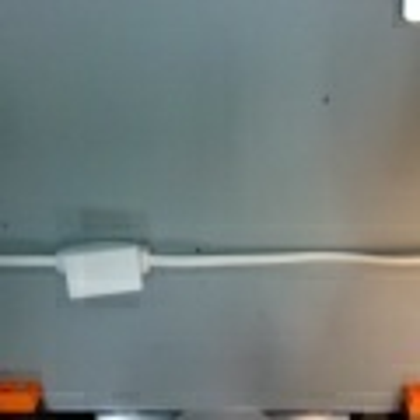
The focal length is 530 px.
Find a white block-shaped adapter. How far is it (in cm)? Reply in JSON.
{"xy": [99, 271], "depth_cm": 32.5}
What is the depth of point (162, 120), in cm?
31.6
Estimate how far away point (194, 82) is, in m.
0.308
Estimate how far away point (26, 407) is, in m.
0.380
